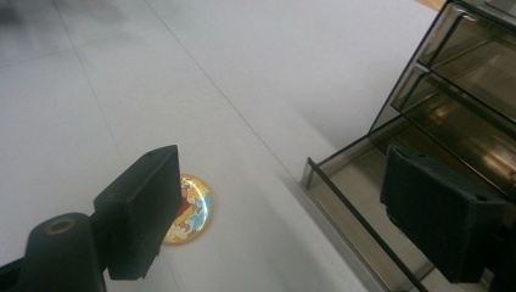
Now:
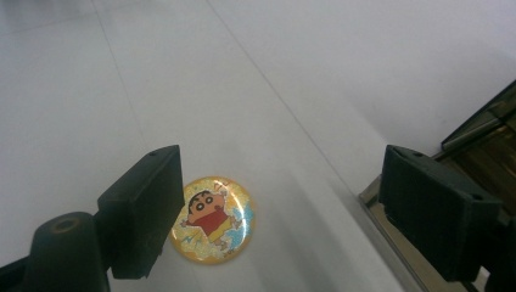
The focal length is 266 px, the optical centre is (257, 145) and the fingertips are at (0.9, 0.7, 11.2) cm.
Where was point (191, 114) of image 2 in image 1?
[159, 127]
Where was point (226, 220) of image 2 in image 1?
[189, 207]
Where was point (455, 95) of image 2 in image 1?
[380, 98]
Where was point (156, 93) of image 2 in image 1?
[128, 112]
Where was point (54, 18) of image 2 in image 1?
[34, 55]
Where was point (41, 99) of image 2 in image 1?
[25, 122]
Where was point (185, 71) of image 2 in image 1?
[154, 92]
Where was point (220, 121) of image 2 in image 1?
[184, 130]
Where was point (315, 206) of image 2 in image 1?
[265, 192]
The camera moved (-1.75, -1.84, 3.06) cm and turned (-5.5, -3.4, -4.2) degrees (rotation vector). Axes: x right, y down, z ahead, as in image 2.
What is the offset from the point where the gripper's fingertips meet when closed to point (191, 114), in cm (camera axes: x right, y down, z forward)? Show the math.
Same point in image 1: (159, 127)
Lens distortion: small
Corrected for the turn = (159, 127) rotated by (5.5, 3.4, 4.2) degrees = (178, 95)
Disparity in y = 95 - 114 = -19 px
Pixels from centre = 95 - 145 = -50 px
Depth = (focal length * move down - pixels from centre * move ahead) / disparity = (266 * (-1.84) - (-50) * 3.06) / (-19) = (-489.44 - (-153)) / (-19) = -336.44 / (-19) = 17.7 cm
Right of the camera = (x - centre x) * depth / focal length = (191 - 257) * 17.7 / 266 = -4.4 cm
Down from the camera = (y - centre y) * depth / focal length = (114 - 145) * 17.7 / 266 = -2.1 cm
Offset = (right, down, depth) - fingertips = (-4.4, -2.1, 17.7) - (0.9, 0.7, 11.2) = (-5.3, -2.8, 6.5) cm
Between the fingers? no
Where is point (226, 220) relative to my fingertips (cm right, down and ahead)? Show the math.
Same point in image 1: (189, 207)
Lens distortion: small
Corrected for the turn = (189, 207) rotated by (5.5, 3.4, 4.2) degrees = (203, 176)
Disparity in y = 176 - 220 = -44 px
Pixels from centre = 176 - 145 = 31 px
Depth = (focal length * move down - pixels from centre * move ahead) / disparity = (266 * (-1.84) - 31 * 3.06) / (-44) = (-489.44 - 94.86) / (-44) = -584.3 / (-44) = 13.3 cm
Right of the camera = (x - centre x) * depth / focal length = (226 - 257) * 13.3 / 266 = -1.6 cm
Down from the camera = (y - centre y) * depth / focal length = (220 - 145) * 13.3 / 266 = 3.8 cm
Offset = (right, down, depth) - fingertips = (-1.6, 3.8, 13.3) - (0.9, 0.7, 11.2) = (-2.5, 3.1, 2.1) cm
Between the fingers? no
